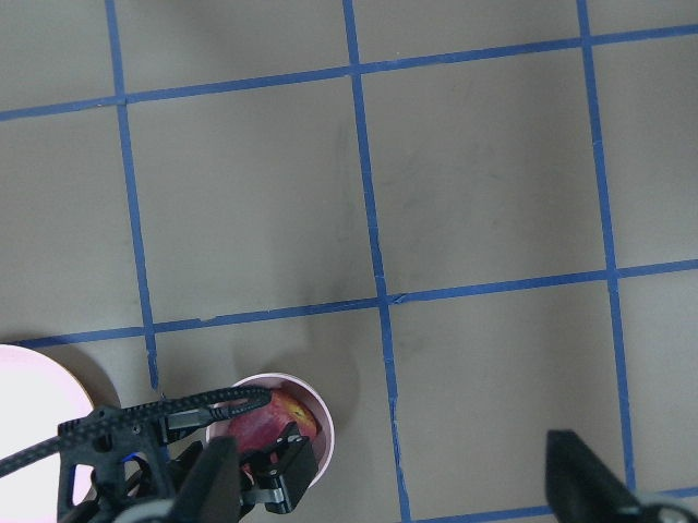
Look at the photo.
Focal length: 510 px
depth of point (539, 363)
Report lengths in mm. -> 521 mm
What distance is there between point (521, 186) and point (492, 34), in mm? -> 157 mm
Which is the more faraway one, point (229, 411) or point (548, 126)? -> Point (548, 126)
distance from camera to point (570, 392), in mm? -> 522 mm
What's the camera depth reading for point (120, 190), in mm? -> 520 mm
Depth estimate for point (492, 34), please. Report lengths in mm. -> 510 mm
